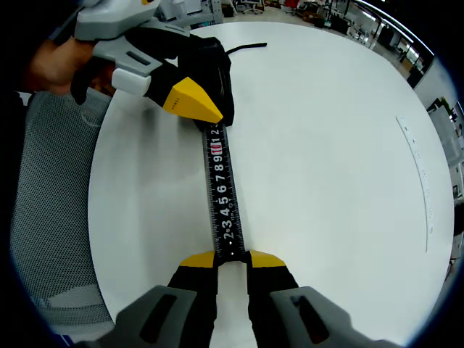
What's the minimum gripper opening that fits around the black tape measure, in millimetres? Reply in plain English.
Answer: To grasp the black tape measure, the gripper must open about 22 mm.
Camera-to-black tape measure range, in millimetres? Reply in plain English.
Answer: From where the picture was taken, the black tape measure is about 114 mm away.
